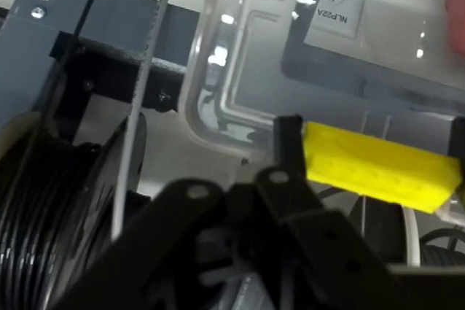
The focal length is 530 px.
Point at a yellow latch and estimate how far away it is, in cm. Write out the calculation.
Location: (382, 166)
Edges: (371, 197), (386, 140)
Span in the image = √((386 - 371)² + (197 - 140)²) = 59 px
Real span ≈ 1.8 cm
Depth = focal length · real span / span in the image = 530 · 1.8 / 59 = 16.2 cm
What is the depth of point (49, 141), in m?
0.303
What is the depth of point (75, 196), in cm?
27.5
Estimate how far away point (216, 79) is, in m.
0.169
